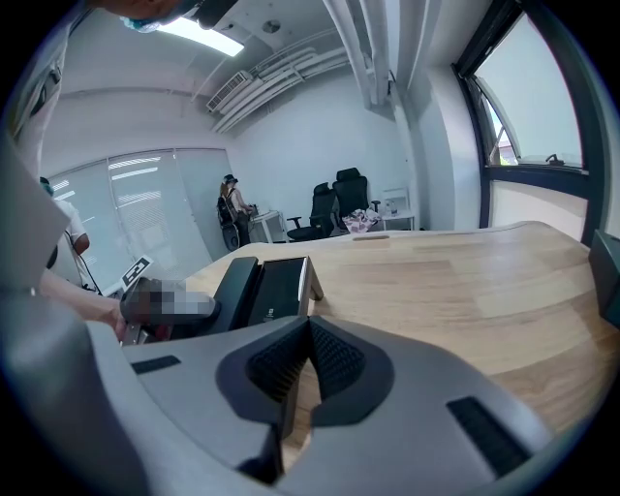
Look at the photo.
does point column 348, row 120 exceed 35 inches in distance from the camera yes
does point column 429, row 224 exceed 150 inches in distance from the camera no
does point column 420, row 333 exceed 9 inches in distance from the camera no
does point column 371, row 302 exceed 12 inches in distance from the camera no
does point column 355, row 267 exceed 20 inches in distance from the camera no
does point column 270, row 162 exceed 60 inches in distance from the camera yes
